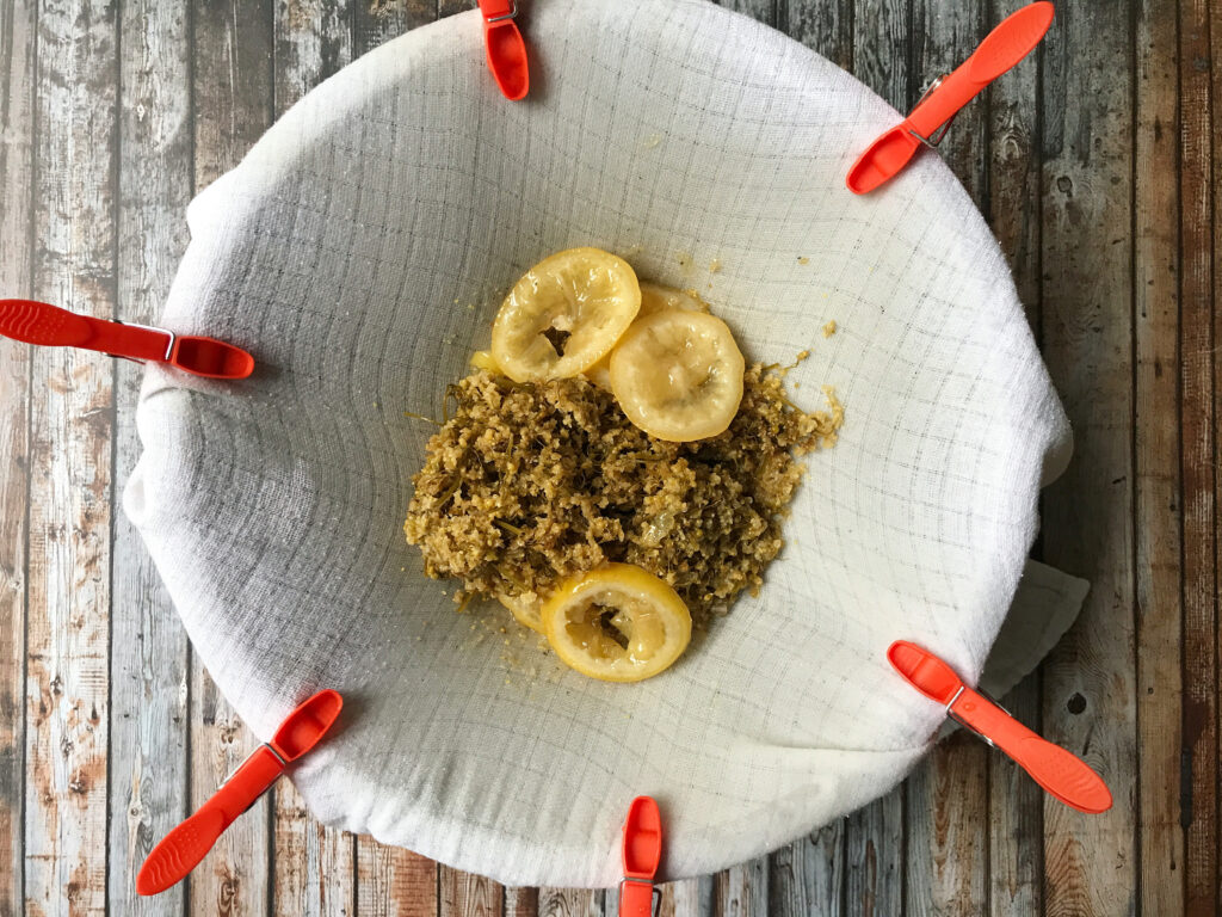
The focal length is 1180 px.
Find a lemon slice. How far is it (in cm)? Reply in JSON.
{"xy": [565, 314], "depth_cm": 41.9}
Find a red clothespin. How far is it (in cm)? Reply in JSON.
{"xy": [1003, 728], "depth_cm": 34.7}
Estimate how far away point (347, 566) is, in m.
0.391
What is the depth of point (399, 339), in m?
0.406
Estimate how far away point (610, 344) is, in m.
0.402
